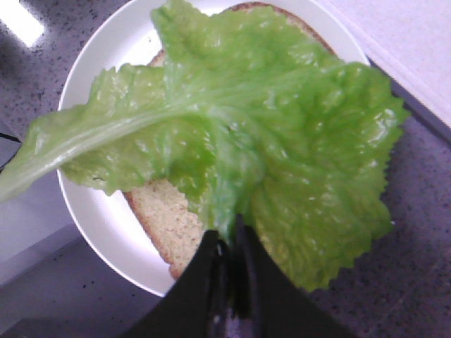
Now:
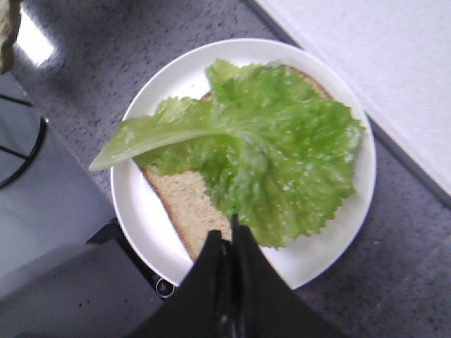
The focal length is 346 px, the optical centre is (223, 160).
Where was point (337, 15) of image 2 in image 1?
out of view
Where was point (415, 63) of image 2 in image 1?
out of view
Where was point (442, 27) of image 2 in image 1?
out of view
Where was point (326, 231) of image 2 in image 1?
hidden
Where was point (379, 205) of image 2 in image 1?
[395, 175]
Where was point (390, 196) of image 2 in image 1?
[409, 163]
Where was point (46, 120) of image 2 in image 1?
out of view
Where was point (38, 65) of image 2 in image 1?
out of view
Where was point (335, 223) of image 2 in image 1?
hidden
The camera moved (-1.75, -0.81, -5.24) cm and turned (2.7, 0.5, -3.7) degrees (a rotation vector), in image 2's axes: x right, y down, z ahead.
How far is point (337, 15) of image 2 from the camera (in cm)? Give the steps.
Match in image 1: out of view, so can't triangulate
Depth ≈ 27.2 cm
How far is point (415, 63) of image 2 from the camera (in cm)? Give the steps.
Match in image 1: out of view, so can't triangulate
Depth ≈ 25.8 cm
